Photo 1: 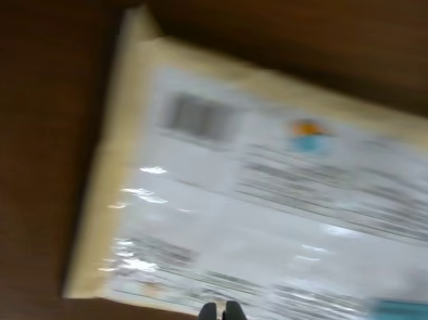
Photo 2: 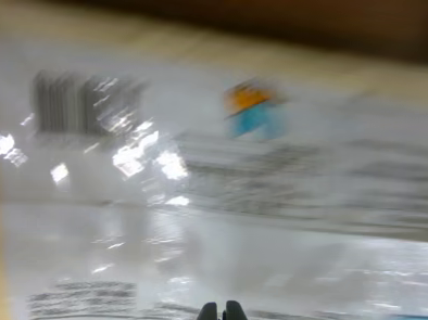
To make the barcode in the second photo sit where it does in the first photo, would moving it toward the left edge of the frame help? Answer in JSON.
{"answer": "no"}
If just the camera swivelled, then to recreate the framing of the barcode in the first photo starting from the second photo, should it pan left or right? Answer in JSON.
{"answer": "left"}
